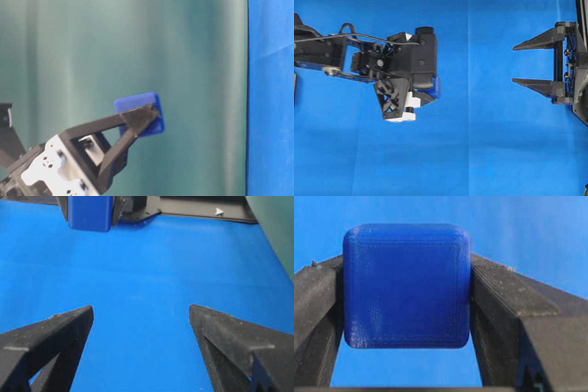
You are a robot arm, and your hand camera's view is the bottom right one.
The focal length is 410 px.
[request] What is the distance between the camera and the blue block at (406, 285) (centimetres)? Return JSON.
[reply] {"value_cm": 14}
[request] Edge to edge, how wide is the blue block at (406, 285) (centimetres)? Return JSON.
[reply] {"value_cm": 4}
